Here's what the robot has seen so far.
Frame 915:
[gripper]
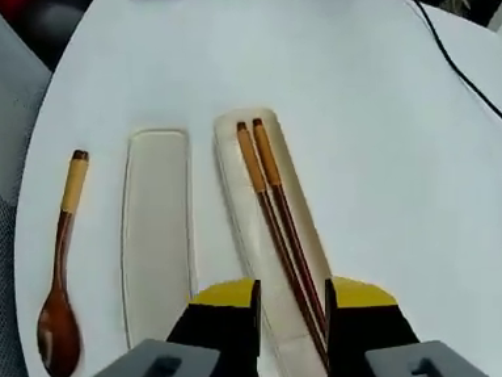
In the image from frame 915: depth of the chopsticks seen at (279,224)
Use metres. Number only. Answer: 0.201
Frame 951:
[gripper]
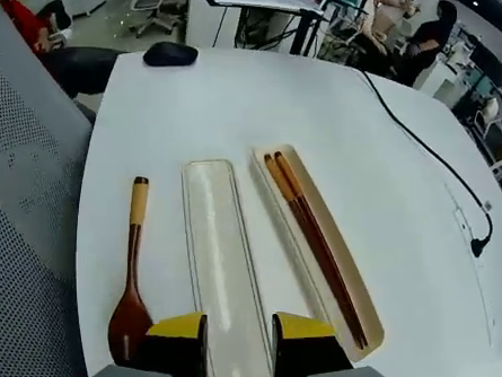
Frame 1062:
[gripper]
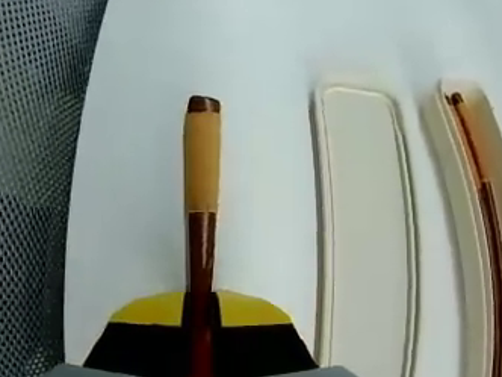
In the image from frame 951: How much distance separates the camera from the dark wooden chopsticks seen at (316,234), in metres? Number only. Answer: 0.232
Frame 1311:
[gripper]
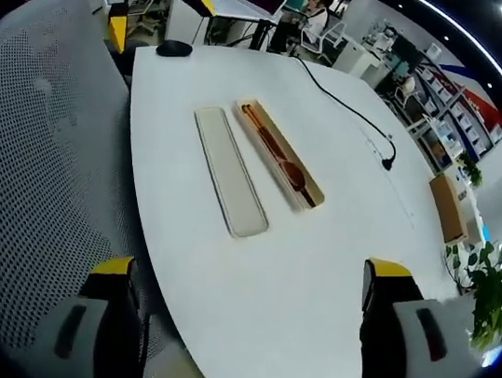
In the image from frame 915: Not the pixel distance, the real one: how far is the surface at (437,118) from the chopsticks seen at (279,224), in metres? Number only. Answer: 0.241
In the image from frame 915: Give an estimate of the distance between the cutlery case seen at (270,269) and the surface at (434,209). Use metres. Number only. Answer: 0.169
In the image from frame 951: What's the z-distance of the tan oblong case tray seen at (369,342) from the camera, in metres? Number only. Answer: 0.168
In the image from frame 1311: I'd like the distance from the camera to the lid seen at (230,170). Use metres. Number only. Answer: 0.295
